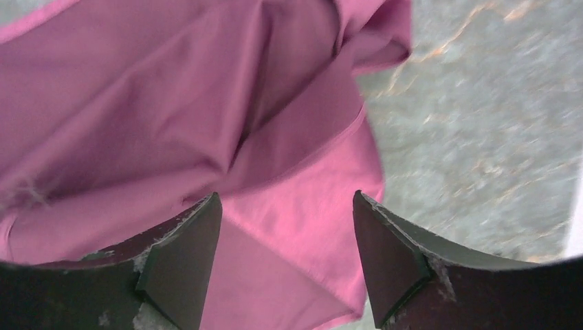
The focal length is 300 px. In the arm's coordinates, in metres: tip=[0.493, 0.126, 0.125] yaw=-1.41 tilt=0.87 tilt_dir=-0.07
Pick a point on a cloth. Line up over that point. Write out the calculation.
Cloth: at (177, 100)
Spot straight below the gripper: (259, 182)
Error right in the picture ≈ -0.062 m
Error up in the picture ≈ 0.066 m
Picture right, in the arm's axes = (cos(yaw), sin(yaw)) = (cos(-1.41), sin(-1.41)) = (0.160, -0.987)
Picture up, in the arm's axes = (-sin(yaw), cos(yaw)) = (0.987, 0.160)
Move = error right × picture right + error up × picture up = -0.062 × (0.160, -0.987) + 0.066 × (0.987, 0.160) = (0.055, 0.072) m
New position = tip + move = (0.493, 0.126) + (0.055, 0.072) = (0.548, 0.198) m
Distance to move = √(0.055² + 0.072²) = 0.091 m
Lined up before the move (within 0.02 m)? 0.091 ≥ 0.02, so no
